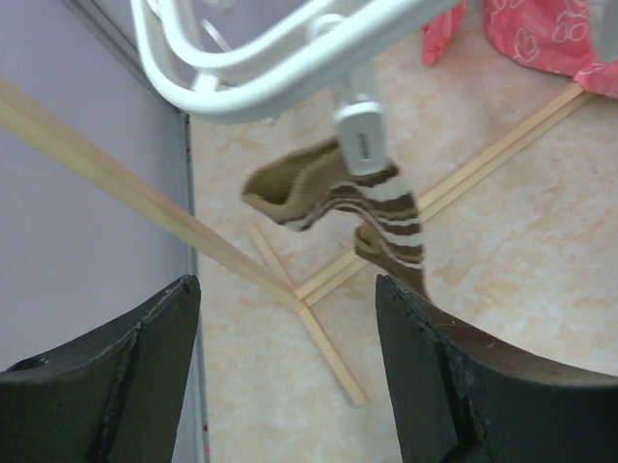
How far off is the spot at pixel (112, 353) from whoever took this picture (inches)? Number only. 3.1
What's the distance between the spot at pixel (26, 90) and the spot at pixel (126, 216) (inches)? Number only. 7.6
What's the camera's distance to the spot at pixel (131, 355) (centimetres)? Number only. 8.2
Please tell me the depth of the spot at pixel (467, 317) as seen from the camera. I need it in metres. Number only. 0.451
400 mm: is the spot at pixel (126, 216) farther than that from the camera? yes
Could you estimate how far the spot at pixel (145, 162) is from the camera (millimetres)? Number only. 654
